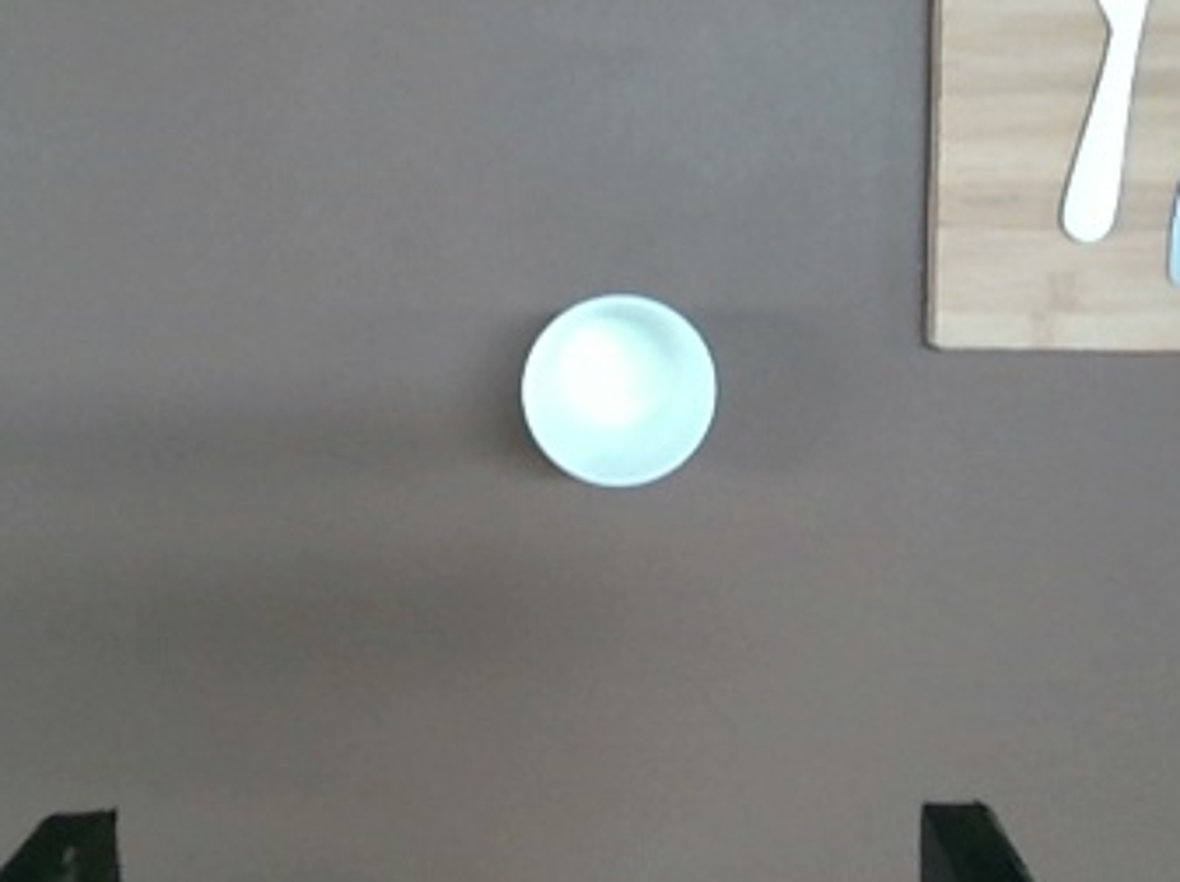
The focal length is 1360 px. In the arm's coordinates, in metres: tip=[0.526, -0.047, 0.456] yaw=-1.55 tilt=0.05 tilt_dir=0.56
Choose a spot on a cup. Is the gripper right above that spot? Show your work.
Cup: pixel (618, 393)
Spot straight below the gripper: (600, 394)
Offset right in the image ~ 0.007 m
Offset up in the image ~ 0.000 m
Image right, in the arm's axes = (cos(yaw), sin(yaw)) = (cos(-1.55), sin(-1.55)) = (0.021, -1.000)
Image up, in the arm's axes = (-sin(yaw), cos(yaw)) = (1.000, 0.021)
Move = offset right * image right + offset up * image up = 0.007 * (0.021, -1.000) + 0.000 * (1.000, 0.021) = (0.000, -0.007) m
Target = tip + move = (0.526, -0.047) + (0.000, -0.007) = (0.526, -0.054) m
Length of the move = sqrt(0.000**2 + (-0.007)**2) = 0.007 m
Lined up (within 0.02 m)? 0.007 < 0.02, so yes
